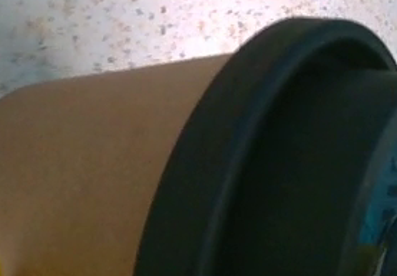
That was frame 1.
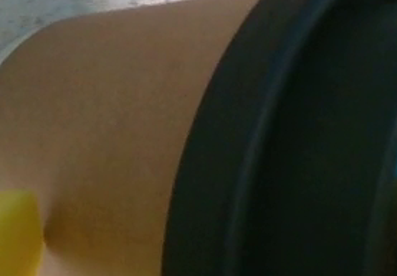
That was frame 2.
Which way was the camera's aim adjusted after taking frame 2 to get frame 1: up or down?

Up

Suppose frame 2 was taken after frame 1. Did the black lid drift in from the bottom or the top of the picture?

The bottom

